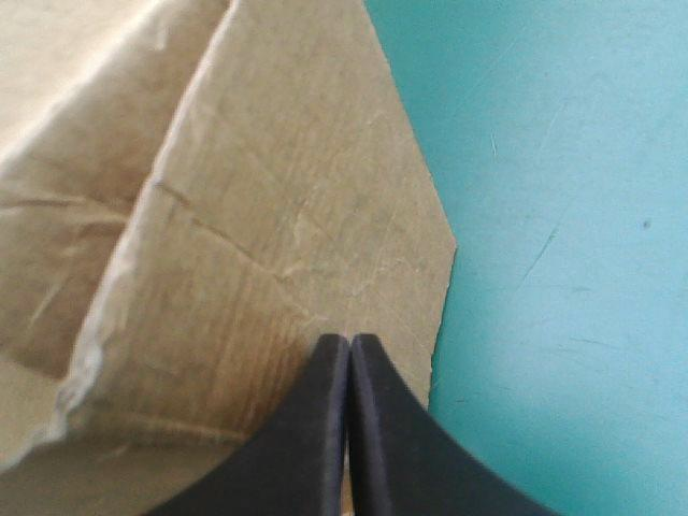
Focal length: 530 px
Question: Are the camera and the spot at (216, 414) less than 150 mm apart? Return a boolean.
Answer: True

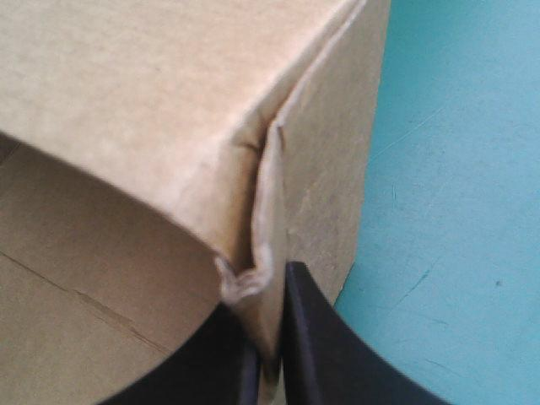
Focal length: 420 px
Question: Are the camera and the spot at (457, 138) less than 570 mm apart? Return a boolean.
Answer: True

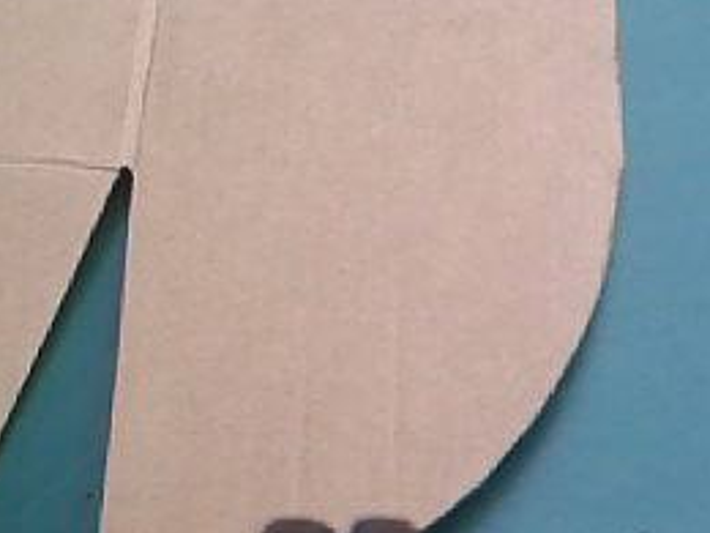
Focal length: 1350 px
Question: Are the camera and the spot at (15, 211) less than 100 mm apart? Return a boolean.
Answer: False

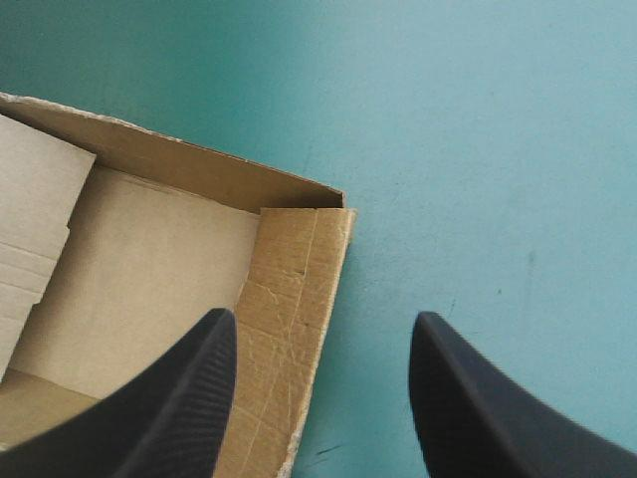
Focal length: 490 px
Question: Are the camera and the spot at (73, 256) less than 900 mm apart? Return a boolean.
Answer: True

